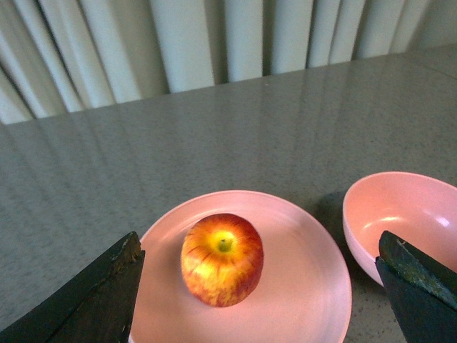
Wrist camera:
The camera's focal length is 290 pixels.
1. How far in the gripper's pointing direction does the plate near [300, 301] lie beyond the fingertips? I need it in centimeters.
Approximately 8.3 centimeters.
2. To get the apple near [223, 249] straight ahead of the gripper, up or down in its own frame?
Down.
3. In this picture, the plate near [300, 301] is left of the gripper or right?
Right.
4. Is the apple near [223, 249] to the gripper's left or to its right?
Left.
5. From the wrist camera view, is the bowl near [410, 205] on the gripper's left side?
No.
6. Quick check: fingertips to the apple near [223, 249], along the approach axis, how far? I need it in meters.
Approximately 0.085 meters.
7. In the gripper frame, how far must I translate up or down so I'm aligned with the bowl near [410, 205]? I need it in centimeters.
10.9 centimeters down.
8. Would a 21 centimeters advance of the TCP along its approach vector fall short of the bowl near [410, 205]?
No.
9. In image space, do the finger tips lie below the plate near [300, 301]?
No.
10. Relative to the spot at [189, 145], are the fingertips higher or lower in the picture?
Lower.
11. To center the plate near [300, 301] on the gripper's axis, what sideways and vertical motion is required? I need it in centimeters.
5.5 centimeters to the right and 15.1 centimeters down.
